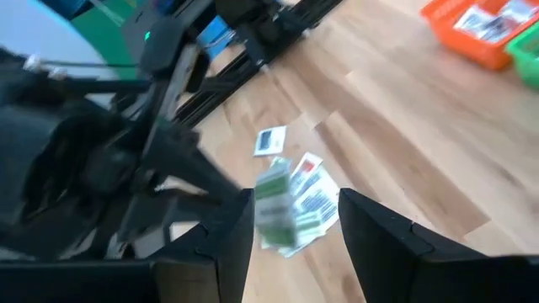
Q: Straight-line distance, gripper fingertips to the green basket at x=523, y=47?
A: 304 mm
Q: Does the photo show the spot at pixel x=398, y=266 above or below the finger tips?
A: below
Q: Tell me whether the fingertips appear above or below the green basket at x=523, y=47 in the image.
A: below
